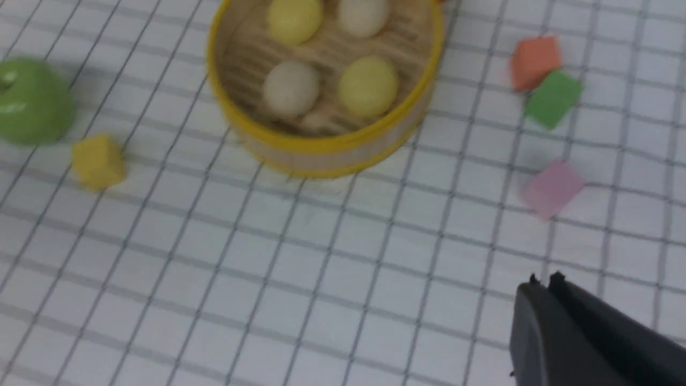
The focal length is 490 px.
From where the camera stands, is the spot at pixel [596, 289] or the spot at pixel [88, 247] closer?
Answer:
spot at pixel [596, 289]
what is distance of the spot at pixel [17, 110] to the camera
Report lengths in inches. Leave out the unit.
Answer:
18.9
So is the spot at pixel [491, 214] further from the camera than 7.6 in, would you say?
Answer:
Yes.
